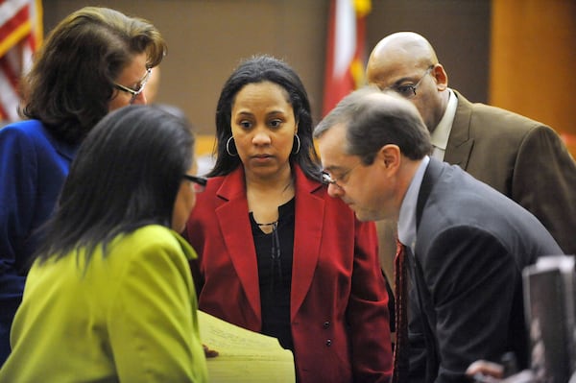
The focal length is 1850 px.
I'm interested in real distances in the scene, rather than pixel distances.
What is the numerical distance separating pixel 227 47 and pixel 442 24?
166 centimetres

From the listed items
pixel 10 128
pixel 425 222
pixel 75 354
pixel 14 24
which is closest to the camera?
pixel 75 354

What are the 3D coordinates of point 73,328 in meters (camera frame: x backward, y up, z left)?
(-3.72, -0.28, 0.43)

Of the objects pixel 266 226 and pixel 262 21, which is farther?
pixel 262 21

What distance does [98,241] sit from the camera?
3.79 meters

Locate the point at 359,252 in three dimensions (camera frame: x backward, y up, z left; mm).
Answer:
(-5855, -194, -226)

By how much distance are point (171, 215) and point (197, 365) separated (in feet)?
1.16

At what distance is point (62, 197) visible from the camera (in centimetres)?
401

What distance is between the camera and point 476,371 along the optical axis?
12.0ft

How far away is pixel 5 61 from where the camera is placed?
1268 cm

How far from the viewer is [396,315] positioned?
5.75 metres

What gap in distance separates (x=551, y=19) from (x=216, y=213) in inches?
344

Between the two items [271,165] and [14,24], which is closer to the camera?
[271,165]

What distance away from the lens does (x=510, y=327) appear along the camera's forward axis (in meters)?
4.38

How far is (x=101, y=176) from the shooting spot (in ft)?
12.8

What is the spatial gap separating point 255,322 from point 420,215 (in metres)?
1.06

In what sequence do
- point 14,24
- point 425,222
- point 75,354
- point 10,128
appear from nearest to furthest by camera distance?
1. point 75,354
2. point 425,222
3. point 10,128
4. point 14,24

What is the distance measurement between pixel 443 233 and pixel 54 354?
1.06 m

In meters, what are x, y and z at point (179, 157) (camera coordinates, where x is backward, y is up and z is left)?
(-3.94, 0.07, 0.23)

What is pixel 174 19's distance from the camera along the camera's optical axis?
45.9 feet

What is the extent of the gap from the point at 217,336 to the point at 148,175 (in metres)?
0.97

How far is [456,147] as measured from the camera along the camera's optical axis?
20.9 ft

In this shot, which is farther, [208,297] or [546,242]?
[208,297]
